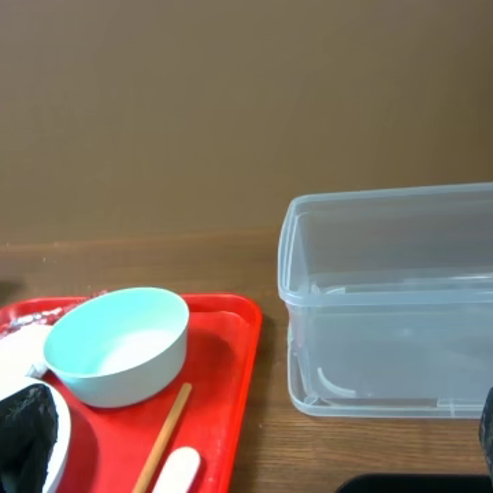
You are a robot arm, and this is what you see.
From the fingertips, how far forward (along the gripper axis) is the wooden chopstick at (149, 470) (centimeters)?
approximately 12.9 cm
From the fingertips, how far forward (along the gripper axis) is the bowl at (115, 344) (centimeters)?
approximately 25.7 cm
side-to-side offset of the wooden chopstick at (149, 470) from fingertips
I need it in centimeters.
7.8 cm left
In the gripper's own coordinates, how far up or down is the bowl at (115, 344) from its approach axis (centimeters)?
17.9 cm down
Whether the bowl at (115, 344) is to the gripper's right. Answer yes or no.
no
